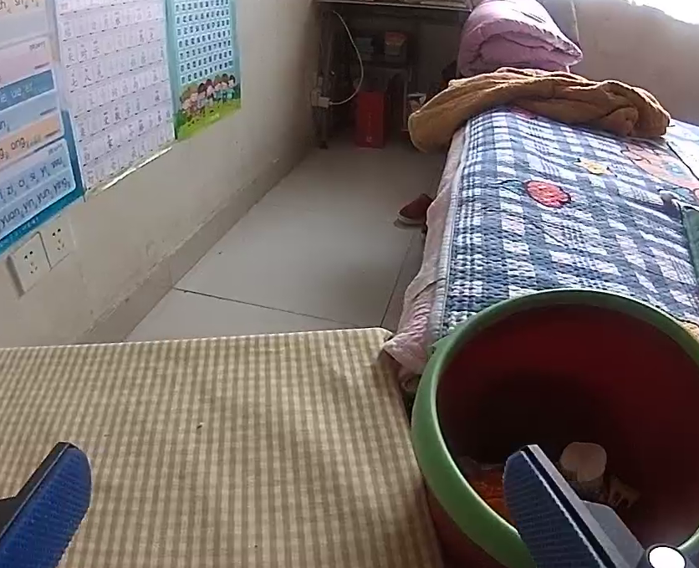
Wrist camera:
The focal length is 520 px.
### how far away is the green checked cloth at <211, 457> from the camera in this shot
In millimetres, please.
400 mm

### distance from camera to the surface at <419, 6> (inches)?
81.3 in

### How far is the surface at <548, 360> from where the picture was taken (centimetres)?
43.3 cm

